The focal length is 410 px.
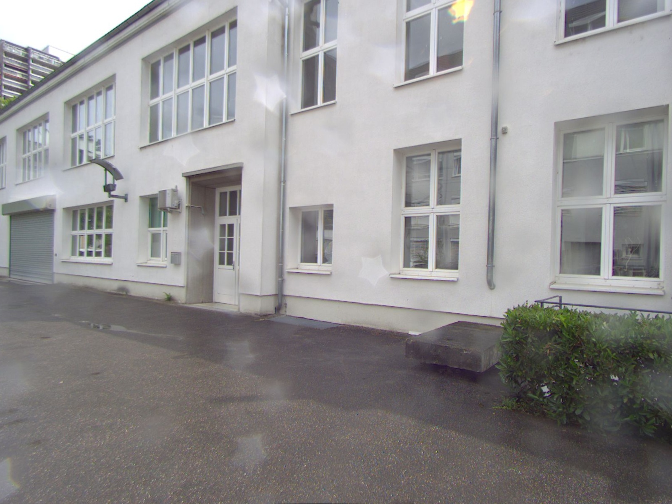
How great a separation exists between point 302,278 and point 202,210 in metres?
4.07

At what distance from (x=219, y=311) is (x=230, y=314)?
269mm

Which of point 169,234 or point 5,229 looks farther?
point 5,229

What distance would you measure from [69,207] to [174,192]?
29.9 ft

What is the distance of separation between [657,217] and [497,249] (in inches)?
83.5

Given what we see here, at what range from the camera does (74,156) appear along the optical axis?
54.9 feet

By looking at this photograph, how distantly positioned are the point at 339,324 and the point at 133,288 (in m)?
8.03

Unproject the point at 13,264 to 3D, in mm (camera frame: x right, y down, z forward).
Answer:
(-16810, 618, 20975)

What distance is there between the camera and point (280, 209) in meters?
9.82

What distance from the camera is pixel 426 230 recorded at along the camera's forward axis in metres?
8.09

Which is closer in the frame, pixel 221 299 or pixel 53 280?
pixel 221 299

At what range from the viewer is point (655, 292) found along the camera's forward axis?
570 centimetres

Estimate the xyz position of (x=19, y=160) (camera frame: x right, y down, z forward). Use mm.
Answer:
(-16624, -4602, 21202)

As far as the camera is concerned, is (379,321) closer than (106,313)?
Yes

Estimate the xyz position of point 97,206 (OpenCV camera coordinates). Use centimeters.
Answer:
(-947, -176, 1615)

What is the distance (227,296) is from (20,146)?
17834mm

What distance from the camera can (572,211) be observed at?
9.23 m

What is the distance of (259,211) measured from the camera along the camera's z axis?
31.5 feet

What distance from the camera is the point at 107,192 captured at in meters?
13.2

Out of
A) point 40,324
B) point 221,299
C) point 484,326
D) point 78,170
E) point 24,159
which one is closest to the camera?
point 484,326

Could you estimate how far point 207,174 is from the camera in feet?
35.9

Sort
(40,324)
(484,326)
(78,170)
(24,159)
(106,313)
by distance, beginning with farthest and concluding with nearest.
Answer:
1. (24,159)
2. (78,170)
3. (106,313)
4. (40,324)
5. (484,326)

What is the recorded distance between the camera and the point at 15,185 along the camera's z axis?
2083 cm
